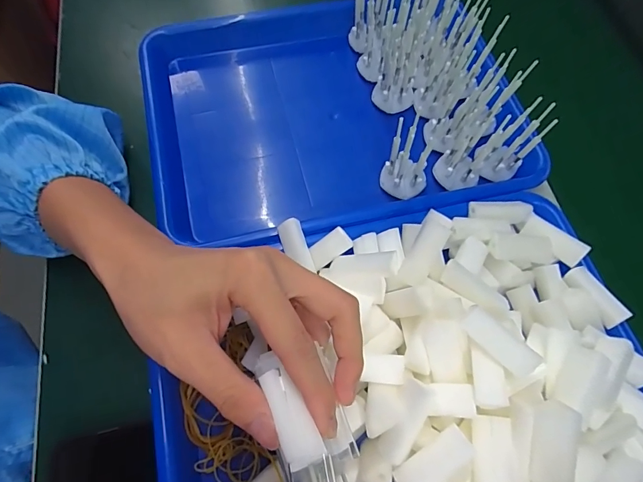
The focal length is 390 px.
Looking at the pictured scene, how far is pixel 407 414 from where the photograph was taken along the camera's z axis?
0.733 feet

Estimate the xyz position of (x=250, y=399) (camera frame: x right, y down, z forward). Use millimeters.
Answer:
(-33, 74, 179)

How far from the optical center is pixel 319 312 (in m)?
0.205

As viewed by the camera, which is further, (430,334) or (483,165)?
(483,165)

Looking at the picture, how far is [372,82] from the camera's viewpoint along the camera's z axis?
1.292 ft

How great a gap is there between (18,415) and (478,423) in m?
0.310

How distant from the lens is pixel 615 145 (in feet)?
2.987

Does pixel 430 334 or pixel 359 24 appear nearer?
pixel 430 334

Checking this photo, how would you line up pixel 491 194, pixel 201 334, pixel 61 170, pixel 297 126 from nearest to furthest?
pixel 201 334 < pixel 61 170 < pixel 491 194 < pixel 297 126

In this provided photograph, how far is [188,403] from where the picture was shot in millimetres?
256

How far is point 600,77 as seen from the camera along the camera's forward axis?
37.57 inches

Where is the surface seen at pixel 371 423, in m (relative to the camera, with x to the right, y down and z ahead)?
(0.027, 0.101, 0.214)

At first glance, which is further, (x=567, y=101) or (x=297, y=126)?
(x=567, y=101)

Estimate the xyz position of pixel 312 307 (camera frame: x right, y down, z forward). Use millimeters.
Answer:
(-5, 35, 205)

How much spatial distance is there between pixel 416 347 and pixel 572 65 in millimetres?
964

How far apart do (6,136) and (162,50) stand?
186mm

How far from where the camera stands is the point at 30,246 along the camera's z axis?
0.912 feet

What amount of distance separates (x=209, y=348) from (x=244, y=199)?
6.96 inches

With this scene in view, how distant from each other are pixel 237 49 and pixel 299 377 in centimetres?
35.8

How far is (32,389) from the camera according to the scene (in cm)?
28.9

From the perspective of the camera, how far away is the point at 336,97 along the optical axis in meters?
0.390

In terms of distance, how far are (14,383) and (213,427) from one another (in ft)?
0.514

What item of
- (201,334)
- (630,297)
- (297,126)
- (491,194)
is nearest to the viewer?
(201,334)
